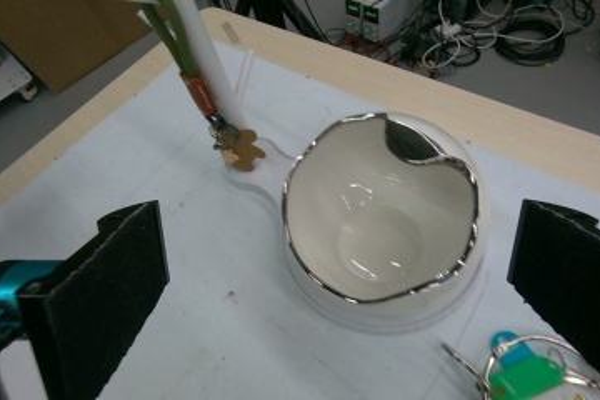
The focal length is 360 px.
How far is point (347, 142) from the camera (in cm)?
26.4
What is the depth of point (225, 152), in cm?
33.0
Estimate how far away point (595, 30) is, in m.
1.242
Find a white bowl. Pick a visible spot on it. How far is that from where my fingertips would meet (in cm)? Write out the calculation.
Where the fingertips would meet: pixel (327, 220), depth ≈ 11.2 cm
White bowl: pixel (385, 204), depth ≈ 30.4 cm
Ahead = object depth - fingertip depth = 30.4 - 11.2 = 19.2 cm
Right of the fingertips ≈ 6.5 cm
Down from the fingertips ≈ -0.2 cm
Distance = √(ahead² + right² + down²) = √(19.2² + 6.5² + (-0.2)²) = 20.3 cm
